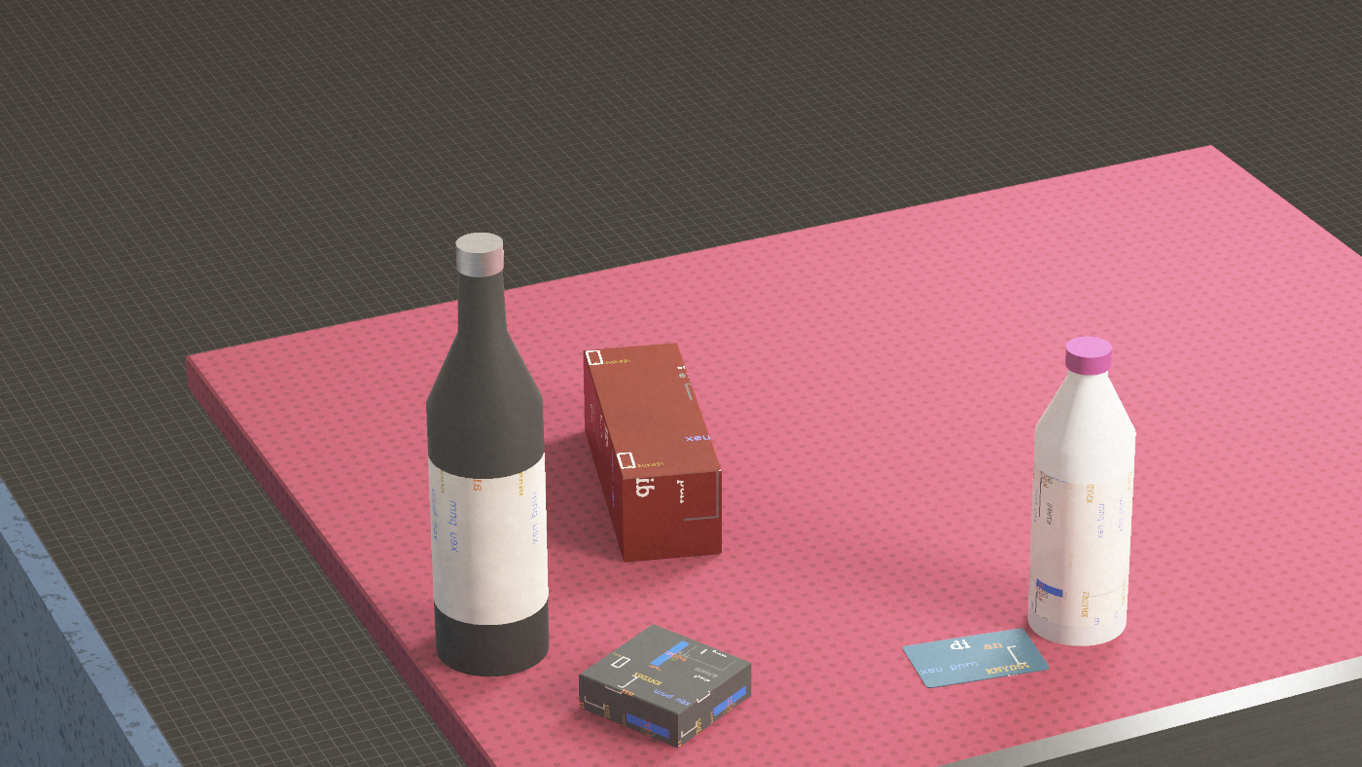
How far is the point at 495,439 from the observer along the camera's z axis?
2.697m

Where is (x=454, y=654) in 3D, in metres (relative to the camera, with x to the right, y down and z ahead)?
(-0.150, 0.179, 2.782)

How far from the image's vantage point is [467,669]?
2.781m

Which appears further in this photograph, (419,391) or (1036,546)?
(419,391)

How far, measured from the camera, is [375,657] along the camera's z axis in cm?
449.0

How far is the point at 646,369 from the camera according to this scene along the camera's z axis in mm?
3019

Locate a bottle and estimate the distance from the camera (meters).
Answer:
[1082,504], 2.758 meters

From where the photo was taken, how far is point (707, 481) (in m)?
2.890

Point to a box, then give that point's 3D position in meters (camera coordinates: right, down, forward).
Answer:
(664, 685), at (-0.010, 0.196, 2.719)

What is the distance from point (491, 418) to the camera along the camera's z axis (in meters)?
2.693

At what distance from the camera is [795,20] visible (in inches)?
236.34

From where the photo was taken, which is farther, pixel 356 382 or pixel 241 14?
pixel 241 14

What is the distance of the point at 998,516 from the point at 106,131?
2931 mm

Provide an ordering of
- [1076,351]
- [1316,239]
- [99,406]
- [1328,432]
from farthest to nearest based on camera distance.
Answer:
[99,406] → [1316,239] → [1328,432] → [1076,351]

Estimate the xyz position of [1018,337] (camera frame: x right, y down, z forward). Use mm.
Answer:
(257, -35, 3205)

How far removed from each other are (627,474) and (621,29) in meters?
3.148

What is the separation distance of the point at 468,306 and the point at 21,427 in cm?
235.9

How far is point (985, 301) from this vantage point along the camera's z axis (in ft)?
10.692

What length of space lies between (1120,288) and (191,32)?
2.928 metres
